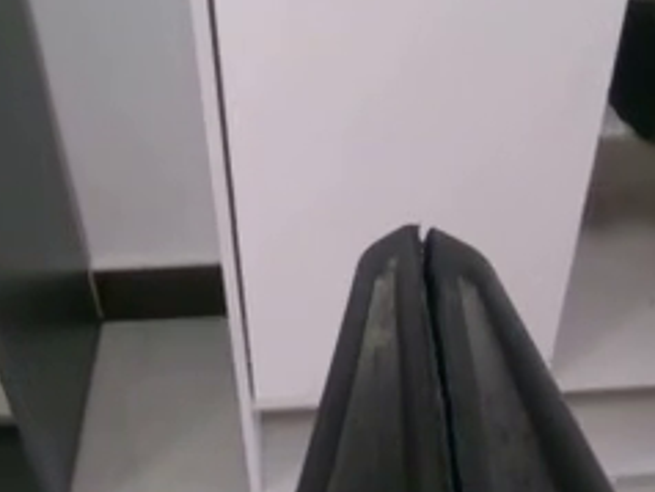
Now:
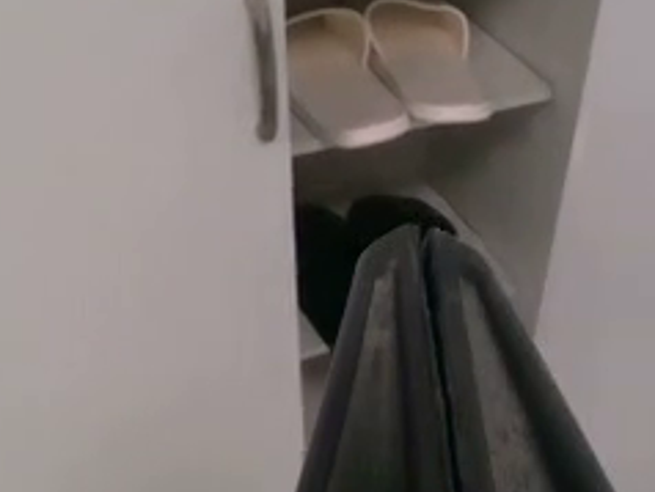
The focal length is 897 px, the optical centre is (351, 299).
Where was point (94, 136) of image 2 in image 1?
out of view
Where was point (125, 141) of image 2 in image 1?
out of view
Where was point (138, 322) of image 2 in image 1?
out of view
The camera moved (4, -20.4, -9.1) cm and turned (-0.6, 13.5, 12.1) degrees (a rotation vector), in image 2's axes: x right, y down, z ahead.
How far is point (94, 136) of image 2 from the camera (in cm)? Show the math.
Match in image 1: out of view, so can't triangulate
Estimated depth ≈ 52.7 cm
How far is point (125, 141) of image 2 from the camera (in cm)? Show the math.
Match in image 1: out of view, so can't triangulate
Estimated depth ≈ 53.7 cm
